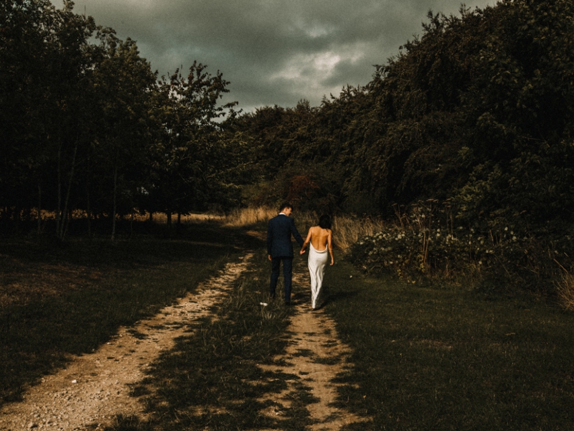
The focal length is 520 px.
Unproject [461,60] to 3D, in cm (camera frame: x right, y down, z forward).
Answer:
(764, -674, 2247)

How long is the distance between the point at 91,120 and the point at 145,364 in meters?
14.1

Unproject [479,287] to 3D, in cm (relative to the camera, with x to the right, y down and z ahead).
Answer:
(442, 166, 1181)

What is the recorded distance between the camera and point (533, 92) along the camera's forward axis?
1459 cm

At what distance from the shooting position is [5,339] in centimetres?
718

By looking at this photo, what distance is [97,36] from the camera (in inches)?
732

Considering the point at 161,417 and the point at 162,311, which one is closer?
the point at 161,417

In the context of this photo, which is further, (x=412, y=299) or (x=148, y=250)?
(x=148, y=250)

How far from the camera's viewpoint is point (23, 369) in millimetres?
5992

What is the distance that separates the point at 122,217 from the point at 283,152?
91.6ft

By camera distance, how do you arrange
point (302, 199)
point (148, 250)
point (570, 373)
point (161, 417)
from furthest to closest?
1. point (302, 199)
2. point (148, 250)
3. point (570, 373)
4. point (161, 417)

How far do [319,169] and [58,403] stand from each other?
1302 inches

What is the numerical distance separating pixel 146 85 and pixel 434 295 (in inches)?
684

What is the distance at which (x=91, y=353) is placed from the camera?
6935mm

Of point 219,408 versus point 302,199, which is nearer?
point 219,408

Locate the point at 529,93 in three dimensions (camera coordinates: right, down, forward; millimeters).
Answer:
(6833, -3417, 14455)

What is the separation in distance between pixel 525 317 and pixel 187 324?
239 inches

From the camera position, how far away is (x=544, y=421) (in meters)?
4.58

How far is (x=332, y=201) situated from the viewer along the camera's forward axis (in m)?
34.0

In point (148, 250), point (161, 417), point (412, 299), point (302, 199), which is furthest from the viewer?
point (302, 199)

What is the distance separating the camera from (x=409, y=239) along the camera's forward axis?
1488 centimetres

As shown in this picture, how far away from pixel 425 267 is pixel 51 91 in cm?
1296

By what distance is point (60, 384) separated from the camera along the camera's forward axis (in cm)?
565
